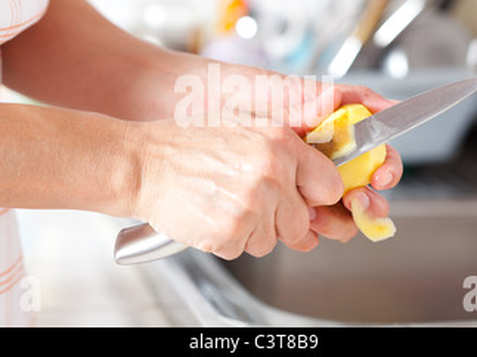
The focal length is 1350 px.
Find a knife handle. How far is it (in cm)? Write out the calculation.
Location: (143, 245)
Edges: (115, 247), (185, 245)
Span in the image = sqrt((185 - 115)^2 + (247 - 245)^2) = 70 px
Physical span: about 3.7 cm
Depth = focal length * physical span / span in the image = 1350 * 3.7 / 70 = 71.4 cm
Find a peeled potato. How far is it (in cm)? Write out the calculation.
Location: (355, 168)
Edges: (335, 111), (380, 239)
Span in the image = sqrt((380 - 335)^2 + (239 - 111)^2) = 136 px
Physical span: about 7.6 cm
Depth = focal length * physical span / span in the image = 1350 * 7.6 / 136 = 75.4 cm
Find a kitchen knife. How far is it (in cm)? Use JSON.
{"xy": [365, 140], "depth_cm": 72.7}
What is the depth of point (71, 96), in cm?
86.2
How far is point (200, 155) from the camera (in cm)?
68.1
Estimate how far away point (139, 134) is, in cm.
69.0
